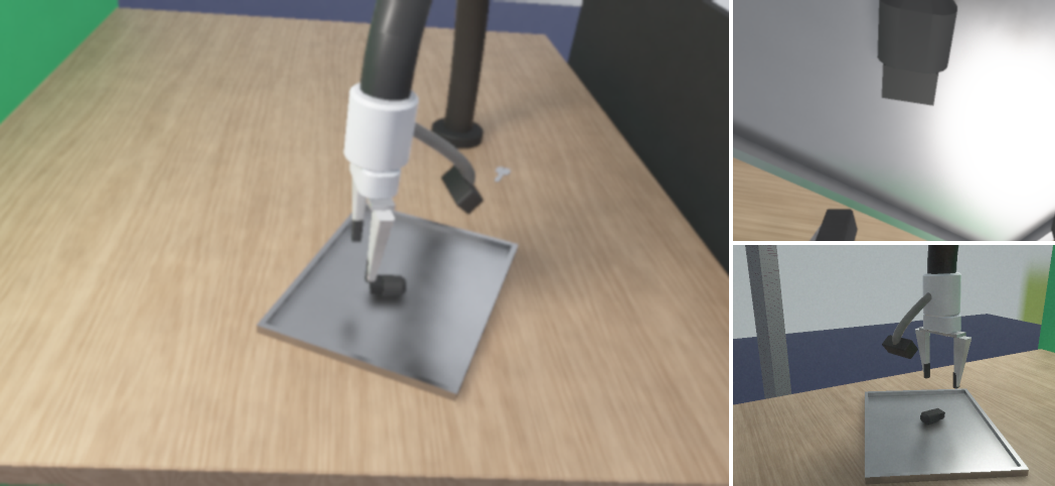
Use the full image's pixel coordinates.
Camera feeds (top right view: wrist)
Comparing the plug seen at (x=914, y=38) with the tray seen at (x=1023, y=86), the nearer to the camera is the plug.
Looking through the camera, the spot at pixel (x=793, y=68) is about 16 centimetres away.
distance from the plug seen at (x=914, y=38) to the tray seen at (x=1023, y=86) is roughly 6 centimetres
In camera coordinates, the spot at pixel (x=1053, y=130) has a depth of 16 centimetres.
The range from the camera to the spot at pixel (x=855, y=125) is 17 centimetres.
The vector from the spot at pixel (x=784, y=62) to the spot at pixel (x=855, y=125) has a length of 4 centimetres.
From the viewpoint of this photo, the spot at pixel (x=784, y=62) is 16 centimetres away.
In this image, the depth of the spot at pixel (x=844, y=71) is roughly 16 centimetres.
